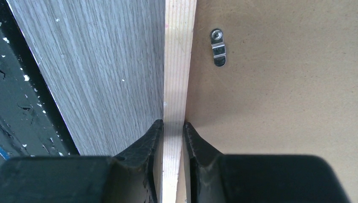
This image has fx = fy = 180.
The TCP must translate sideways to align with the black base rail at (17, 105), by 13 centimetres left.
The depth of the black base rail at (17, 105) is 15 centimetres.
